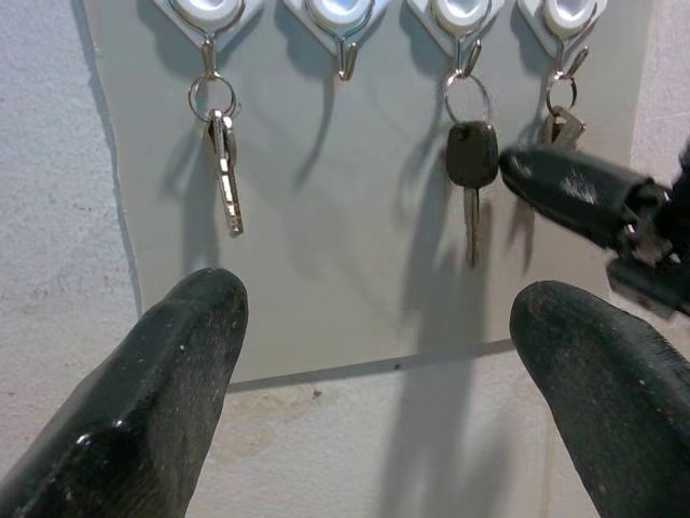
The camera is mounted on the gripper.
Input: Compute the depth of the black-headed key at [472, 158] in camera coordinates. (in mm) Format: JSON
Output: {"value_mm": 221}
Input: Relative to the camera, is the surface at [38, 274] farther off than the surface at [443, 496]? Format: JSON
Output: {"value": false}
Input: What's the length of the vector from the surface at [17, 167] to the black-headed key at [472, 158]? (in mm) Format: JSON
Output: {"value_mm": 213}
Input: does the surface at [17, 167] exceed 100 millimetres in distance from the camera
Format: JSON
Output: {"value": true}
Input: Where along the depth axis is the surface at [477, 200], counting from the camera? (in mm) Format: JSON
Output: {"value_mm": 247}
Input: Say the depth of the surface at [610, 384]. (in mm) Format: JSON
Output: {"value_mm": 68}
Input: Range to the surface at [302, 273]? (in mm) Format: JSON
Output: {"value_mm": 240}
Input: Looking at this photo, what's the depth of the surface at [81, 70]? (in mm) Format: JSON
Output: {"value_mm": 190}
